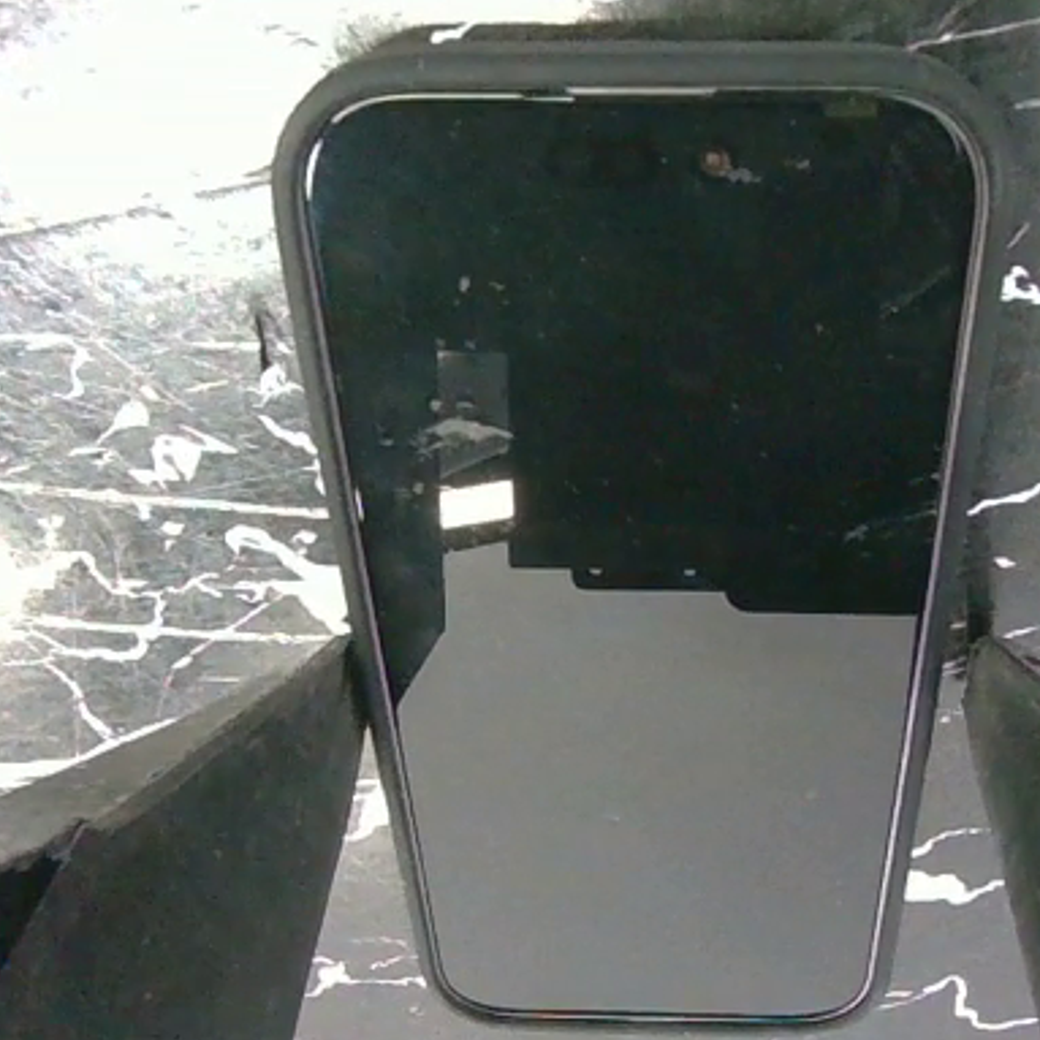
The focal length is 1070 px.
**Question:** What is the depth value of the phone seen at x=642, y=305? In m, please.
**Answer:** The estimated depth of the phone seen at x=642, y=305 from the camera is 0.112 metres.

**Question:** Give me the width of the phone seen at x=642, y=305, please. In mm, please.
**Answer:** The phone seen at x=642, y=305 has a width of 75 millimetres.

